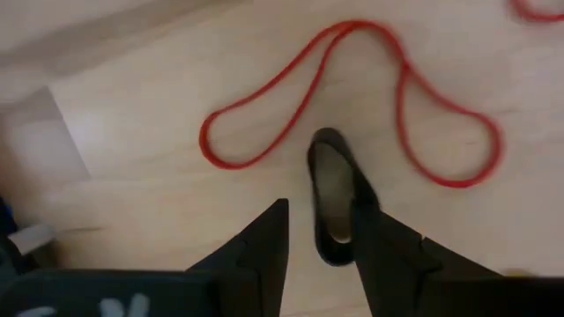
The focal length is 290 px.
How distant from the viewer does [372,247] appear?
81mm

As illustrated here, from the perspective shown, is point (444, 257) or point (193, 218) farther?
point (193, 218)

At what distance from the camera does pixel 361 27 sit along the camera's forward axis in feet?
0.341

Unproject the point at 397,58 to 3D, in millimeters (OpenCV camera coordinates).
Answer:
(42, -38, 105)

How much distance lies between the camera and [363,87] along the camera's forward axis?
109mm

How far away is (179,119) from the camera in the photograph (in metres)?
0.124

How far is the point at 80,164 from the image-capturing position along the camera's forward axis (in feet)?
0.453

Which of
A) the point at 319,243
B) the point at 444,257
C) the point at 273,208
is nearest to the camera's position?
the point at 444,257

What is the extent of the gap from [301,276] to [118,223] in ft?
0.313

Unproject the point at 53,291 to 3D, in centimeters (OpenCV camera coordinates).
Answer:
(-2.9, 1.7, 3.6)

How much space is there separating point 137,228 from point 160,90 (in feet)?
0.231

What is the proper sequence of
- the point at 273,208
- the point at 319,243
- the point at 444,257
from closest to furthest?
the point at 444,257, the point at 273,208, the point at 319,243

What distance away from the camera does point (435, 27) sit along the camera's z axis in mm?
100

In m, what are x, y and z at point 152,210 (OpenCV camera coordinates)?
(-0.064, 0.023, 0.138)

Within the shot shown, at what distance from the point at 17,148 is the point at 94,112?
0.051 meters

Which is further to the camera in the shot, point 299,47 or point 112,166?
point 112,166

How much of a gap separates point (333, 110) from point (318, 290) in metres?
0.084

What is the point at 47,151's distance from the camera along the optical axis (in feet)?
0.457

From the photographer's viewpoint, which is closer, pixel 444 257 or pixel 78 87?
pixel 444 257

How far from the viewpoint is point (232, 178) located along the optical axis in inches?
5.01

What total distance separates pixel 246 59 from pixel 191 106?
0.031 metres

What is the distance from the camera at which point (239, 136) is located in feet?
0.400

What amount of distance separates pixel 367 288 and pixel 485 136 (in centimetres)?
7.3
